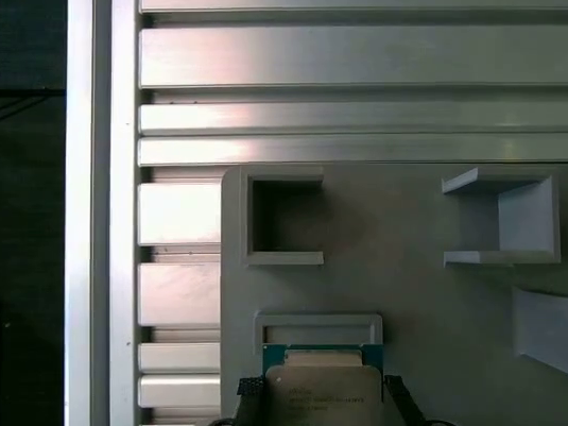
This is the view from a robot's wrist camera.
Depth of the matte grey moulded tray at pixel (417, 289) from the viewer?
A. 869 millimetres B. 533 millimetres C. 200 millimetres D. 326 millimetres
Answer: C
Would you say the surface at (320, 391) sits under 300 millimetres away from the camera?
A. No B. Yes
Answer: B
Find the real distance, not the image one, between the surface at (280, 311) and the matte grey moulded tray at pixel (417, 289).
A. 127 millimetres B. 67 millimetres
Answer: B
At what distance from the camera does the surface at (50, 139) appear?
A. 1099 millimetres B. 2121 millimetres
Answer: A
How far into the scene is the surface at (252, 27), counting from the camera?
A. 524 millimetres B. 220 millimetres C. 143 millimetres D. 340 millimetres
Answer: B
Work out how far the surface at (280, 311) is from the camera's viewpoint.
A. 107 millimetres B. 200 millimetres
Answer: B
